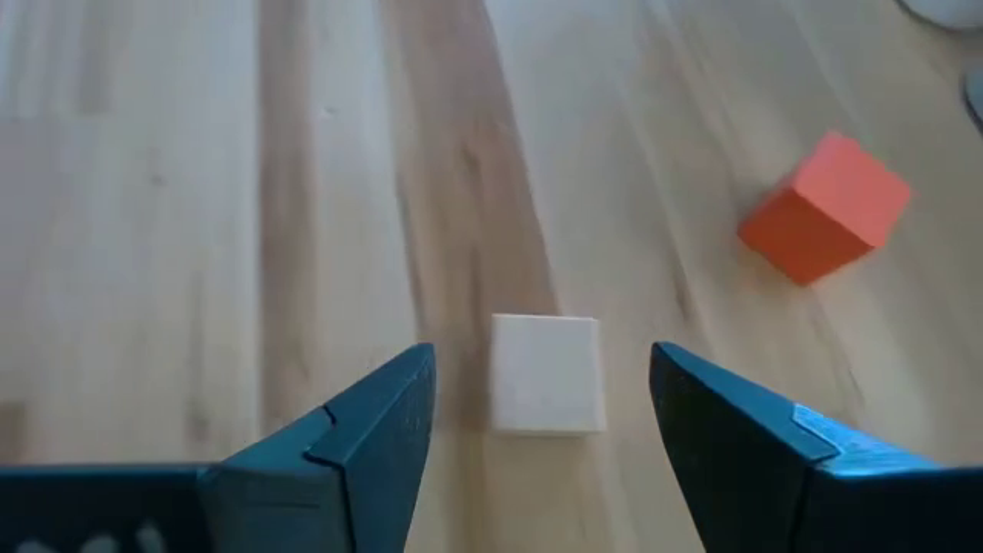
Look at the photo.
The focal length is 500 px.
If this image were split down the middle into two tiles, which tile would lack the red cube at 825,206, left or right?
left
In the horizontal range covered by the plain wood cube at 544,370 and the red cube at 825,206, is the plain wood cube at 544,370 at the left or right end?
left
